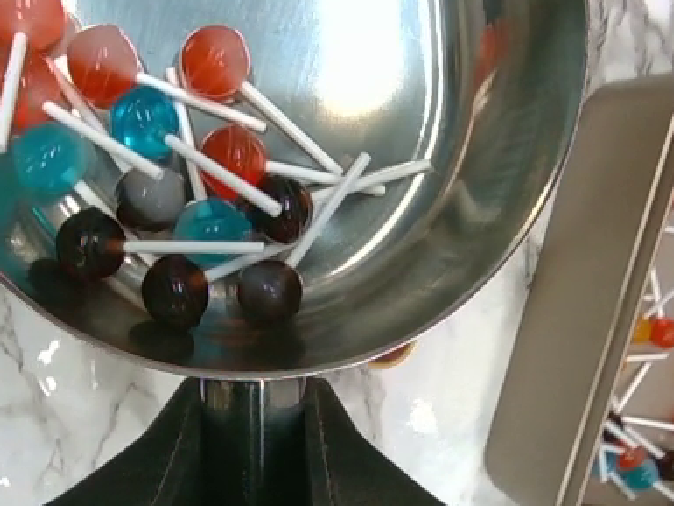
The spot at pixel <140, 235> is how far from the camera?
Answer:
Seen from the camera, the spot at pixel <140, 235> lies at a depth of 13.1 centimetres.
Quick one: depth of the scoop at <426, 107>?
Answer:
The scene depth at the scoop at <426, 107> is 14.8 centimetres.
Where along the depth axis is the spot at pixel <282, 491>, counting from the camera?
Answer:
The camera is separated from the spot at pixel <282, 491> by 8.7 centimetres.
